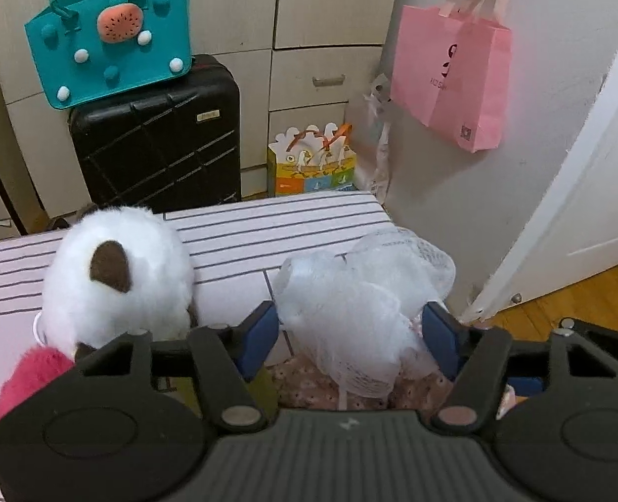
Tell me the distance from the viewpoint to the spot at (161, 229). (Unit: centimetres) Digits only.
15.2
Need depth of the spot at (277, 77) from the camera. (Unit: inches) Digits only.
35.9
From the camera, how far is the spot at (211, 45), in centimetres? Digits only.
76.4
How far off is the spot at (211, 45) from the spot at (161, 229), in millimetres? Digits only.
796
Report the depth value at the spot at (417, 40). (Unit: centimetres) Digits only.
71.2
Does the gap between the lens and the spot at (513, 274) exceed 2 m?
nope
